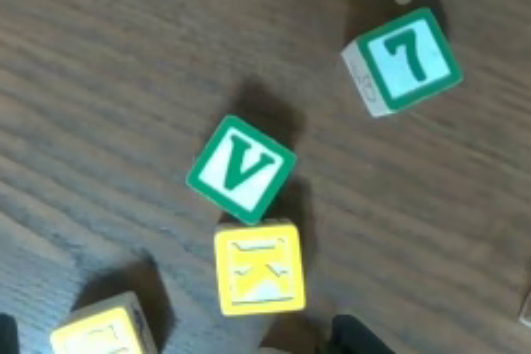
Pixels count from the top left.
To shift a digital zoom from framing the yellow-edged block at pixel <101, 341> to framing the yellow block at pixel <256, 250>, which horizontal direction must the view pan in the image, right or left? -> right
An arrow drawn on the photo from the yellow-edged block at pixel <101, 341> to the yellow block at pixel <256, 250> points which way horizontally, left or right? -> right
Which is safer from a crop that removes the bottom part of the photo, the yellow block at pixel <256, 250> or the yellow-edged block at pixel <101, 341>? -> the yellow block
